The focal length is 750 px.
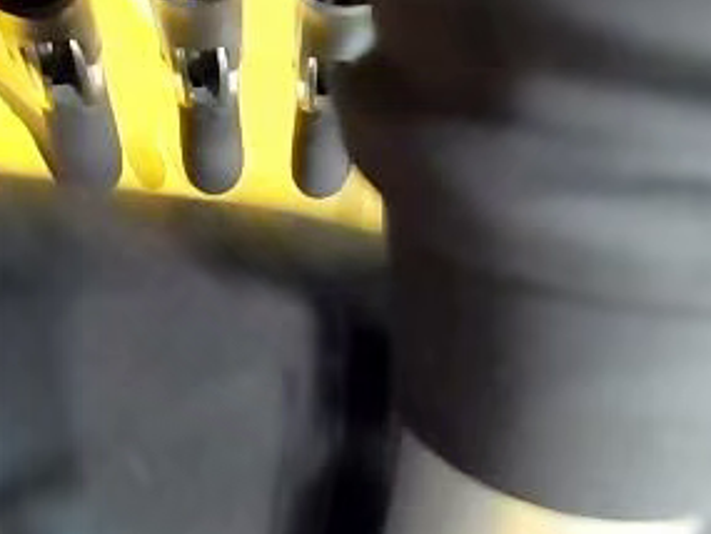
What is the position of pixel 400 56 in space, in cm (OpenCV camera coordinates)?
(0.3, -1.7, 6.3)

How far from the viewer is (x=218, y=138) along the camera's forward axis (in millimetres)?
148

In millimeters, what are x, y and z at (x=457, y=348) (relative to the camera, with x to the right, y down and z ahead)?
(9, 7, 68)

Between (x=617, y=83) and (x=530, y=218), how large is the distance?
11 mm

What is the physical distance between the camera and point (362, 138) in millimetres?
68

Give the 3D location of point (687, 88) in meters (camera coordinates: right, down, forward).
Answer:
(0.022, -0.012, 0.055)

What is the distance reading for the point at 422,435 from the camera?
3.02 inches

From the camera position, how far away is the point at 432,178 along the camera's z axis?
6.4 centimetres

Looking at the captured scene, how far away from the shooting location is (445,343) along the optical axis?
68 millimetres

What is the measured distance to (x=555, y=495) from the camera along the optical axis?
0.07m

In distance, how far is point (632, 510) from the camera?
0.237 ft

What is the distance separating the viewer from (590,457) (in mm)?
69

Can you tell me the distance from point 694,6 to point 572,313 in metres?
0.02

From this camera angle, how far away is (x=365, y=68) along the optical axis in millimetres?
67
